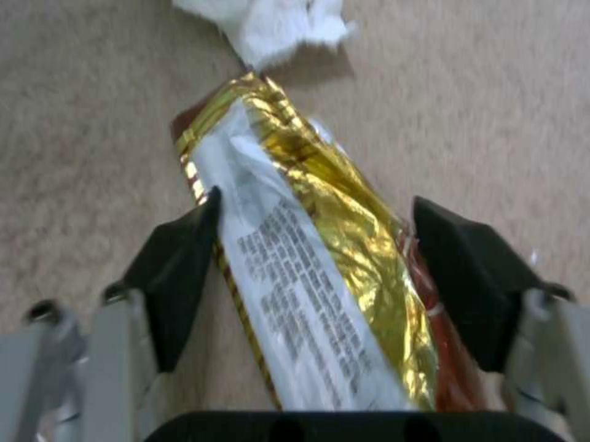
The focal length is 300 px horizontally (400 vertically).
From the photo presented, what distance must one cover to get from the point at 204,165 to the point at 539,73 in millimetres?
212

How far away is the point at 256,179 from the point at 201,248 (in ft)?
0.114

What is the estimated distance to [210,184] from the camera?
0.140 m

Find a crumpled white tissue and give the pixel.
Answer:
(270, 24)

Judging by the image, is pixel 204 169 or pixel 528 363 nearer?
pixel 528 363

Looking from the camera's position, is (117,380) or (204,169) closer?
(117,380)

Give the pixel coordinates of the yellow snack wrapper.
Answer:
[319,271]

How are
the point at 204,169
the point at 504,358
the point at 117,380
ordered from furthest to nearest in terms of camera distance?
the point at 204,169 > the point at 504,358 > the point at 117,380

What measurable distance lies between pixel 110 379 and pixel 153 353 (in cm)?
2.0

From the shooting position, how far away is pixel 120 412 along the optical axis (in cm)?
6.2

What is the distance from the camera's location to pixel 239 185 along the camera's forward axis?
0.138m

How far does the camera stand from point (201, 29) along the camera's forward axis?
17.4cm

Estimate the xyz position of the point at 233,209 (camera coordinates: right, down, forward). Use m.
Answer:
(-0.026, -0.005, 0.137)

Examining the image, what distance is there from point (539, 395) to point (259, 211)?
0.344 ft

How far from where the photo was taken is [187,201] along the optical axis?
0.471 feet

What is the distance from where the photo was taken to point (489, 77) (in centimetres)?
18.4

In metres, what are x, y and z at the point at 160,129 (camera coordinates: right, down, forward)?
(-0.066, -0.036, 0.151)

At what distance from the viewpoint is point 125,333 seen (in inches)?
2.93

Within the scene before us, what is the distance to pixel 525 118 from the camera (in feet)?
0.575
